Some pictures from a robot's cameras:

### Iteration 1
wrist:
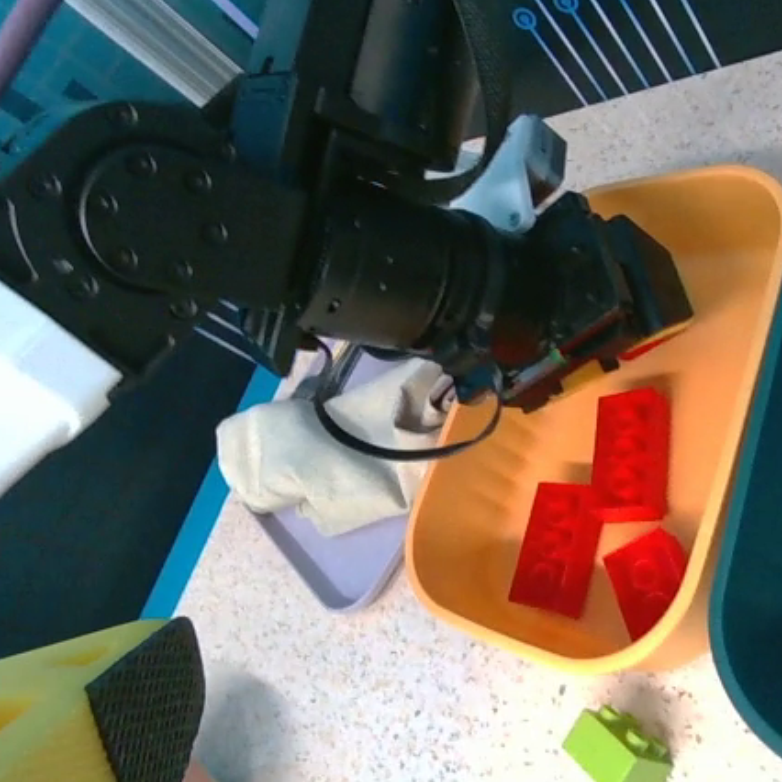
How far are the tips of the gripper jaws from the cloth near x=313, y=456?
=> 16.4 inches

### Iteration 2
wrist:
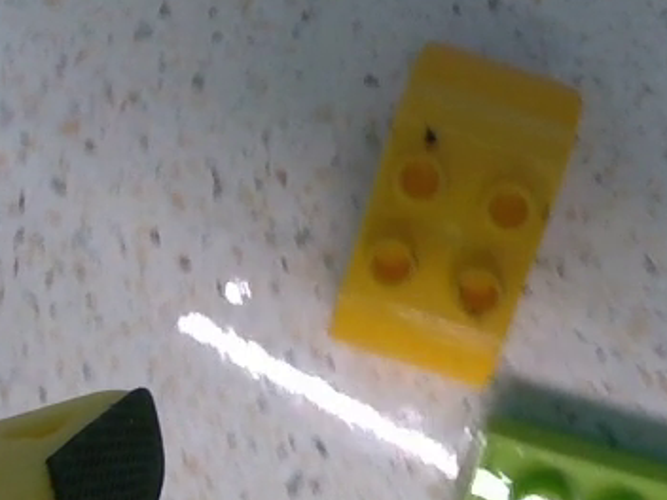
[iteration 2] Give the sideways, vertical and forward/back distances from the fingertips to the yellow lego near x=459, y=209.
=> 0.0 inches to the right, 0.2 inches up and 1.7 inches forward
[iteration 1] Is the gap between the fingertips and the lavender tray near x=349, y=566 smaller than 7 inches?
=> no
